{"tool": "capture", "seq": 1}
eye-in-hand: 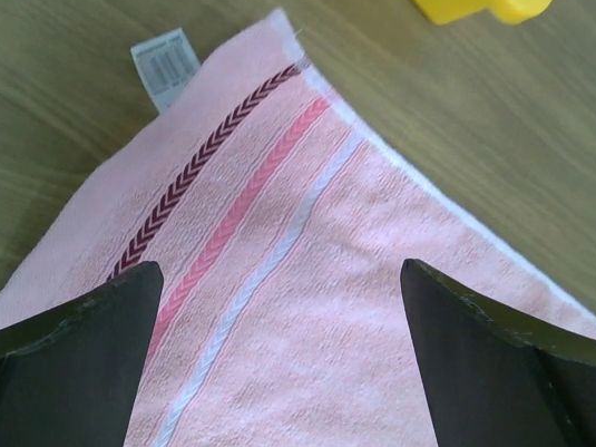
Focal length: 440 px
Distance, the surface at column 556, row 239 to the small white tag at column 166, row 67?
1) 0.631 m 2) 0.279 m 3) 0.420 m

2

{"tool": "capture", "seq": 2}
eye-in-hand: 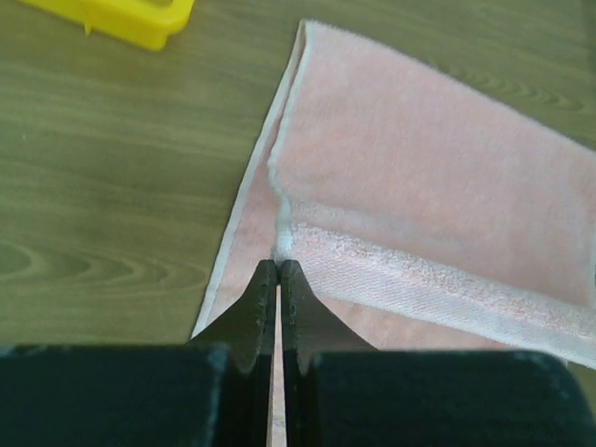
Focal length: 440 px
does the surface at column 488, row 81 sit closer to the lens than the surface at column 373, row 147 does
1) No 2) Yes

1

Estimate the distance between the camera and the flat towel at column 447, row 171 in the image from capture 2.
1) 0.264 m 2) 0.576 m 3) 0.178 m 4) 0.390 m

4

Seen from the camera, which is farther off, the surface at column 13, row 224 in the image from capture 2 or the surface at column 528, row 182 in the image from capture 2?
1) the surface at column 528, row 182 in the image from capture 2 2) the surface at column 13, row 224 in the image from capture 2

1

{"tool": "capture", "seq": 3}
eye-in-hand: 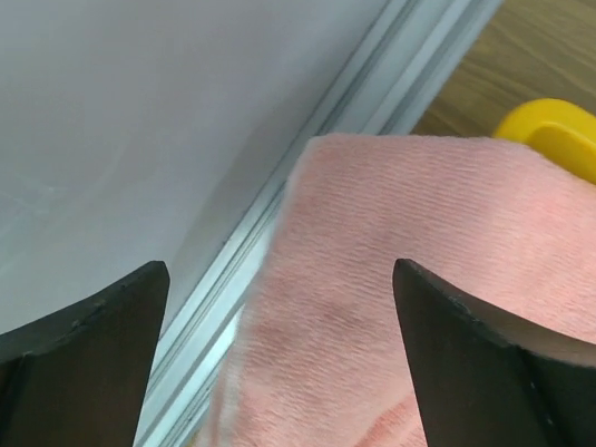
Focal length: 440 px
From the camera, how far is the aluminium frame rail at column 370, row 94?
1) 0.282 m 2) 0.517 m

1

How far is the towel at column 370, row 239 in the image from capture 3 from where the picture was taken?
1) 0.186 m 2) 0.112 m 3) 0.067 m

1

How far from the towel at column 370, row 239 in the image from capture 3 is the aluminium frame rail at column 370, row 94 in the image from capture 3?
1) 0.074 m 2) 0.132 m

2

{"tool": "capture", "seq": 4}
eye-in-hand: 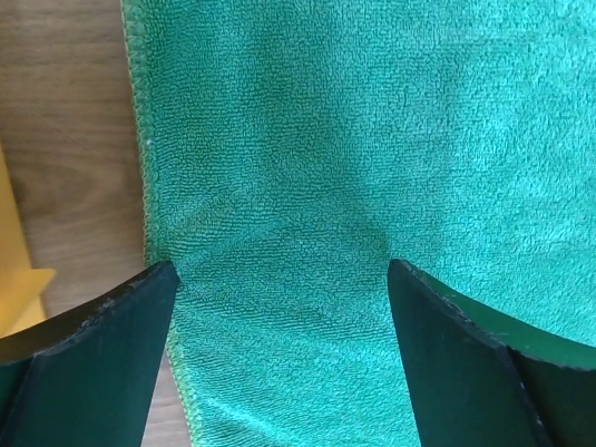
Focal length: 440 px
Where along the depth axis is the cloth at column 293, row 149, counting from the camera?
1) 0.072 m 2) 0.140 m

2

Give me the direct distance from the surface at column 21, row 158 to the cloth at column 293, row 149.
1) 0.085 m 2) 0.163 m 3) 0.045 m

1

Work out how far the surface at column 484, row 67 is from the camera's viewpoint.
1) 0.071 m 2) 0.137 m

2

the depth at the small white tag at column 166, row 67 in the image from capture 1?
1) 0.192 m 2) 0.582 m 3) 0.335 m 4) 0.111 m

1

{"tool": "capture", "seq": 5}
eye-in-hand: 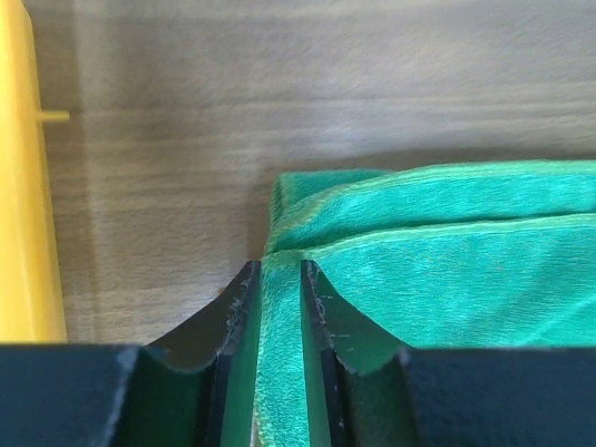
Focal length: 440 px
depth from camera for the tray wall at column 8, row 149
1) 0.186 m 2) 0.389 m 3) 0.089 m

3

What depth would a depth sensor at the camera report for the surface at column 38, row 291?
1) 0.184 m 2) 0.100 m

2

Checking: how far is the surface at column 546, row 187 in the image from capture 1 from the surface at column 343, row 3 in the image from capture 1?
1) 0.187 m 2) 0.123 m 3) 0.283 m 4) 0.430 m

1

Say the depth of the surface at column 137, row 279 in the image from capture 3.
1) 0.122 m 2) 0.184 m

1

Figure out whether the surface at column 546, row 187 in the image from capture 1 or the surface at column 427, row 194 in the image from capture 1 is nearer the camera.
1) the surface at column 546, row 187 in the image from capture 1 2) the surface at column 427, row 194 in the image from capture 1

2

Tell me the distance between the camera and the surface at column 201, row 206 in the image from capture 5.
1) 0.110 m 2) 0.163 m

2

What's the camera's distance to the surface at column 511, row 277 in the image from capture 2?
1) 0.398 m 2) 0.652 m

1

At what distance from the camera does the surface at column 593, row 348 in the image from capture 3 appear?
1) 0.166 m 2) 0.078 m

2

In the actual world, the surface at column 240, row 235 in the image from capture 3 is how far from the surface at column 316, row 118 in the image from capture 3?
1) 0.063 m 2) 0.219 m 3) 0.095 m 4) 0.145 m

3

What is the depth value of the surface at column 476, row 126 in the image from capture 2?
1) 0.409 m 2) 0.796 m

1

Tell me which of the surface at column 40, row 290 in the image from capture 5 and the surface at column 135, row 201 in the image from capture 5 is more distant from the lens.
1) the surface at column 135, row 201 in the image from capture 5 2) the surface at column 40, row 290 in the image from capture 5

1

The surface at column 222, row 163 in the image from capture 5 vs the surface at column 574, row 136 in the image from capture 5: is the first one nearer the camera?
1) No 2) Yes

2

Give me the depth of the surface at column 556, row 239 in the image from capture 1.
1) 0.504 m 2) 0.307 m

2

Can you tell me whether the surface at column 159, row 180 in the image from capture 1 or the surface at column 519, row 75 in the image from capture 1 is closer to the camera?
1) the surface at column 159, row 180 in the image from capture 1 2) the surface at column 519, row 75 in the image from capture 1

1

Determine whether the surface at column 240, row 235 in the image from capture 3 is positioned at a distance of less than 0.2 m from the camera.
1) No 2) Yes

1

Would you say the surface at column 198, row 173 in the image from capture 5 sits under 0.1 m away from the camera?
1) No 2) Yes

1

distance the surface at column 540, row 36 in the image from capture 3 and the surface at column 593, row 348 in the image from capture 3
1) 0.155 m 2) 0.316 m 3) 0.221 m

3

